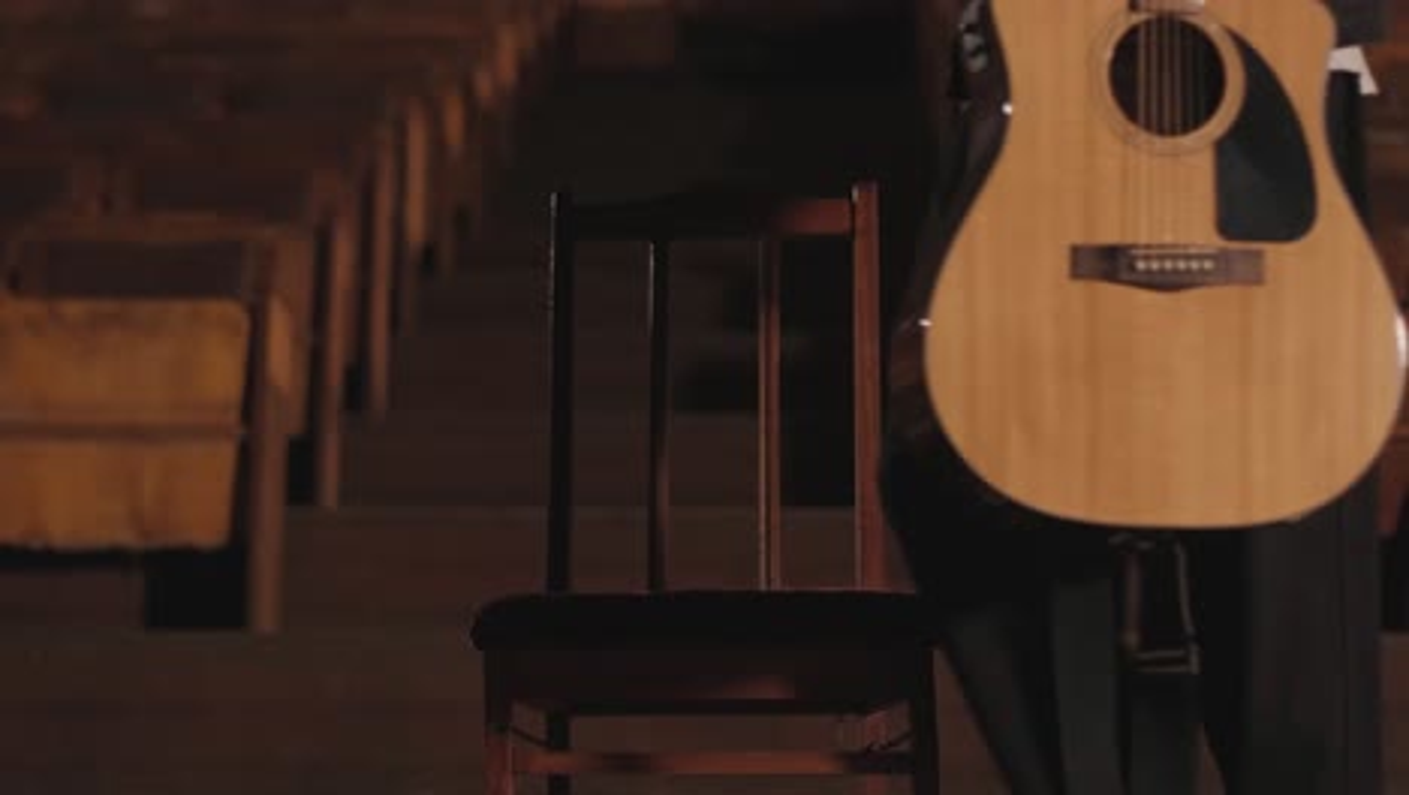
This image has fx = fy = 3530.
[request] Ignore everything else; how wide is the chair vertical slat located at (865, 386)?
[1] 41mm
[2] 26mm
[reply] 2
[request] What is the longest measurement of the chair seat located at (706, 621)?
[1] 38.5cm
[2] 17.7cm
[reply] 1
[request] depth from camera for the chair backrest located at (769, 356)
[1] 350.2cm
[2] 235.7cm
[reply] 1
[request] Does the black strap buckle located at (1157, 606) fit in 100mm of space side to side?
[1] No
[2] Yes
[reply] 2
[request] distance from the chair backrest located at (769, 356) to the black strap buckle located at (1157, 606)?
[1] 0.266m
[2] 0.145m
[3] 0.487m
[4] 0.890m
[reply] 4
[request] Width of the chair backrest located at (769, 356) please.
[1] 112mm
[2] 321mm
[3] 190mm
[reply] 2
